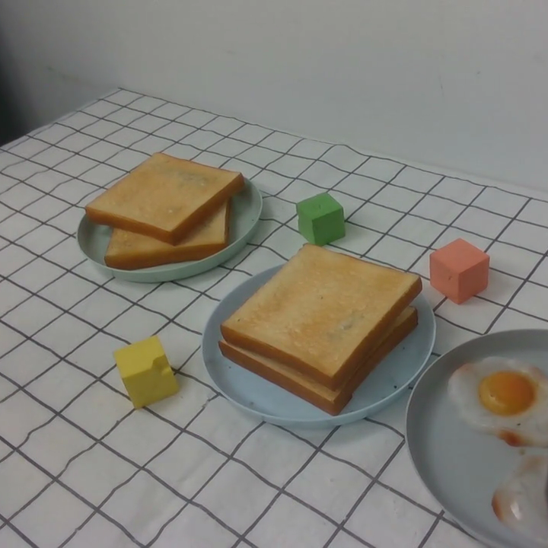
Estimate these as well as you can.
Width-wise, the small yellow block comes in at 4 centimetres.
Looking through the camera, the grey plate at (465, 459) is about 46 centimetres away.
